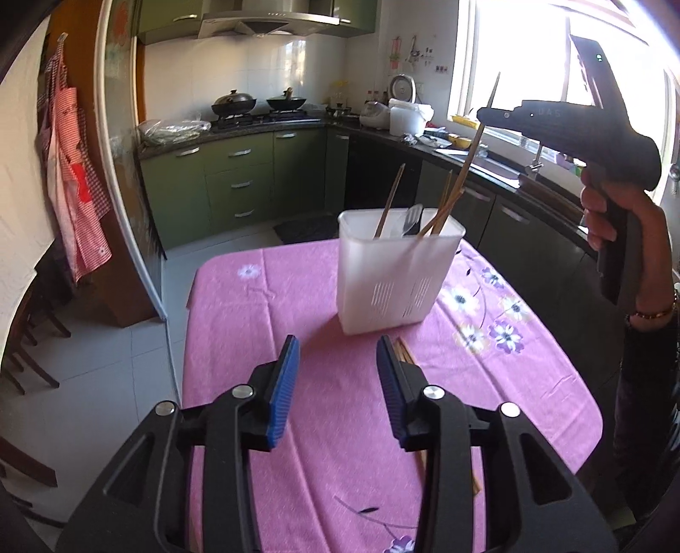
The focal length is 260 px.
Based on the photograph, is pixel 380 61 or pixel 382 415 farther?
pixel 380 61

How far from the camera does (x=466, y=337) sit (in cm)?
36.1

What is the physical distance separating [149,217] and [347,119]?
5.091 feet

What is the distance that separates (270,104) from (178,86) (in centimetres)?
75.8

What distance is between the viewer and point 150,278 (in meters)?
1.117

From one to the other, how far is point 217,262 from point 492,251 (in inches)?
37.97

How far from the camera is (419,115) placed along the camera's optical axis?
1168mm

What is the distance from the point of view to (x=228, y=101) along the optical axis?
1298mm

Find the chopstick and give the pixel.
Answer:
(466, 166)

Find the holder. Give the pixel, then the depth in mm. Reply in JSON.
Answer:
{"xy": [395, 277], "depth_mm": 295}

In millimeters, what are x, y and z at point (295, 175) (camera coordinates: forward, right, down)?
(1751, -297, -744)

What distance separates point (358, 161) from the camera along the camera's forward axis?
4.831 ft

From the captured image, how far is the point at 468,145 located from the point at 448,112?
0.363m

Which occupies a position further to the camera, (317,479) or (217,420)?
(317,479)

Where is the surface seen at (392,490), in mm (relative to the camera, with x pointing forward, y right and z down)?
(199, 57, 217)

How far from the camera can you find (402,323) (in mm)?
368

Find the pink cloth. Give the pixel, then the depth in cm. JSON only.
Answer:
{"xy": [255, 319], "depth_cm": 36.7}

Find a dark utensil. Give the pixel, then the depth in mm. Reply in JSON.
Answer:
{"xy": [412, 219], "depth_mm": 317}

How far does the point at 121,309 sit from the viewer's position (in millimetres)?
1030

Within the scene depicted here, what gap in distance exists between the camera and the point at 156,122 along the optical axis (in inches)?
43.22

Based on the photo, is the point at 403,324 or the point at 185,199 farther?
the point at 185,199
